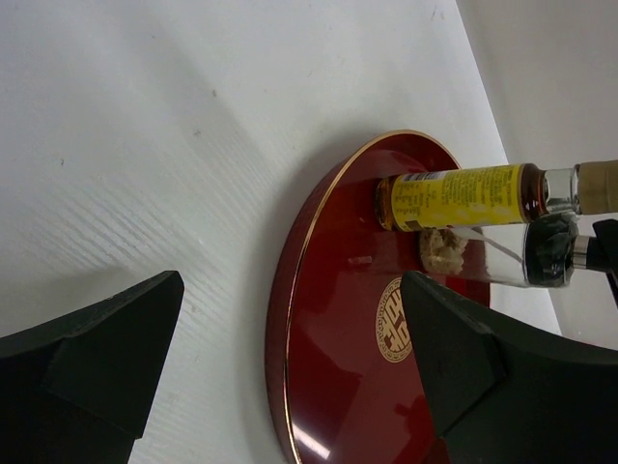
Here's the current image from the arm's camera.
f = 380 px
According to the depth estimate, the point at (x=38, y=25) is one hundred forty-one millimetres from the camera.
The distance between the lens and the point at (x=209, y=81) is one hundred ninety-two millimetres.
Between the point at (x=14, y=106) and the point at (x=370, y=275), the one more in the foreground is the point at (x=14, y=106).
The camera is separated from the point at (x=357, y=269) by two hundred seventy-four millimetres.
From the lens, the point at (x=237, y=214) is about two hundred four millimetres away.
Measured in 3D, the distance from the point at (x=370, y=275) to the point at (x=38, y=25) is two hundred thirty-five millimetres.
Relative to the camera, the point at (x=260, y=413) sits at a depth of two hundred fourteen millimetres.
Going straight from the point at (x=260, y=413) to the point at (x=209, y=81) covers one hundred eighty-three millimetres.
